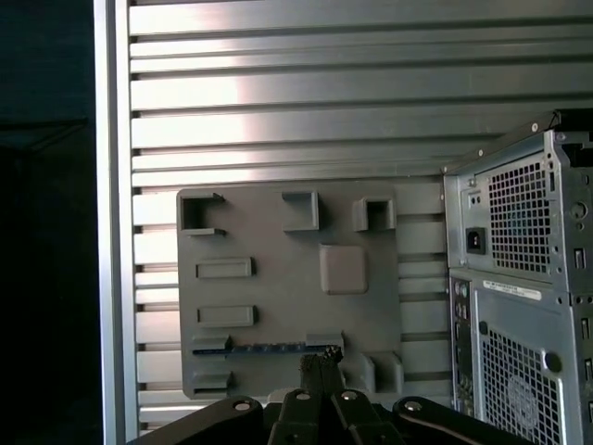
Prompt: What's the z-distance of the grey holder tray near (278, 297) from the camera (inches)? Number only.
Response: 14.3

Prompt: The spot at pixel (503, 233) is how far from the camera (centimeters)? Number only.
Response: 28.5

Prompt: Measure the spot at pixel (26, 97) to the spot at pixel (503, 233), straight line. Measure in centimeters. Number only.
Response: 149.1

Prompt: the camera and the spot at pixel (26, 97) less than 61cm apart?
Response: No

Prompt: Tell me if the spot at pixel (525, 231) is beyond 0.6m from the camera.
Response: No

